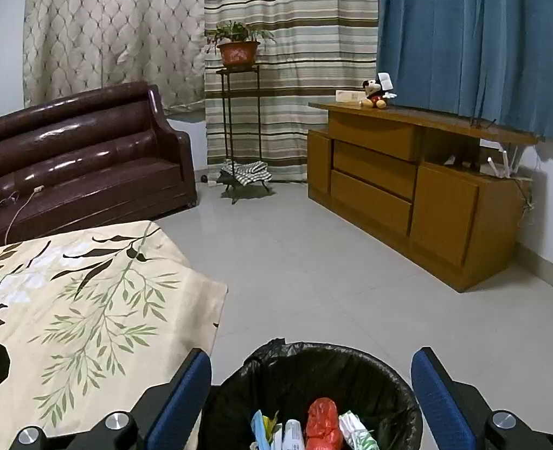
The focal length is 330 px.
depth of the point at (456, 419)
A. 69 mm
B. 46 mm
A.
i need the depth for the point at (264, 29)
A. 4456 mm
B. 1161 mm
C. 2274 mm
C.
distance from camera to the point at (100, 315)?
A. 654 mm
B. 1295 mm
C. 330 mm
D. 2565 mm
C.
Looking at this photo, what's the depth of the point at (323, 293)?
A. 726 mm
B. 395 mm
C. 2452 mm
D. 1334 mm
D.
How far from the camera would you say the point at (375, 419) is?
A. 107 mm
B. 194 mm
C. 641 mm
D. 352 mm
D.
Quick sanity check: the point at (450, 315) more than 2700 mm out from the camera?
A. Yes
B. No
B.
